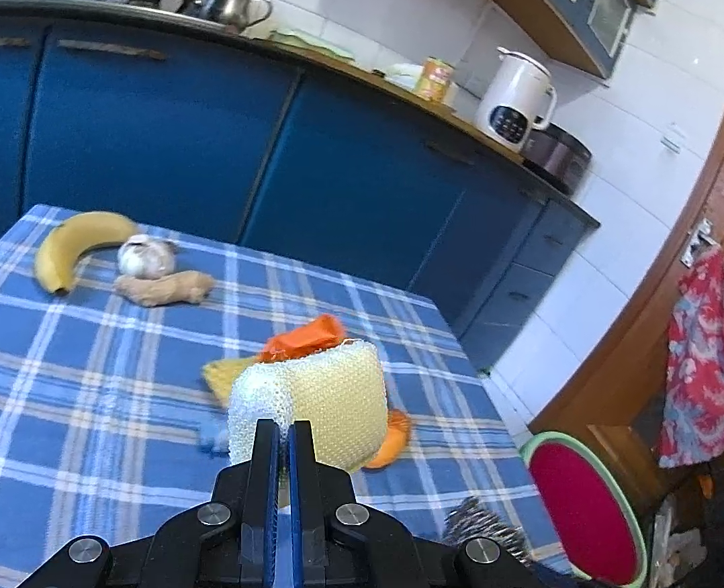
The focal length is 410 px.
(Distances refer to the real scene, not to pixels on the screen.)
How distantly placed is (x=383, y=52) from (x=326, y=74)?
0.683 meters

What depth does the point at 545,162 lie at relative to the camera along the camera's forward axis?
4.296 feet

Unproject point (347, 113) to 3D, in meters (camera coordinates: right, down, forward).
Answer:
(-0.015, -0.305, 0.657)

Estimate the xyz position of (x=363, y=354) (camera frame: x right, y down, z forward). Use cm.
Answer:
(0.1, 2.4, 16.5)

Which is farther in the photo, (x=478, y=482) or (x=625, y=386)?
(x=625, y=386)

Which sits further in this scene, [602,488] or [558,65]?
[558,65]

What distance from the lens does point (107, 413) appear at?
0.221m

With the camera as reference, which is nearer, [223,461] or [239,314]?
[223,461]

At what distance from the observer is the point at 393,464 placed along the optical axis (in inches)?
12.07

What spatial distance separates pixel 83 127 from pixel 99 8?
175mm

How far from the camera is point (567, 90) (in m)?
1.417

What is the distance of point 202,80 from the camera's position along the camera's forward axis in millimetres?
504

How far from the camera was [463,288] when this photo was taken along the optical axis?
1.171 metres

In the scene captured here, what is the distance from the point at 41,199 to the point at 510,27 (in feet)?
5.205

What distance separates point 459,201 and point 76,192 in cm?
78.2

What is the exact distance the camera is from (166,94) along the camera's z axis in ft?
1.598

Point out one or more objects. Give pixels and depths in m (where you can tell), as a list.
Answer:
- banana (75, 248): 0.309 m
- yellow mesh sponge (324, 409)
- ginger root (166, 288): 0.329 m
- garlic bulb (146, 258): 0.335 m
- blue checked tablecloth (28, 403): 0.192 m

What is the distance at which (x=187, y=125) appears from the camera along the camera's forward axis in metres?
0.534
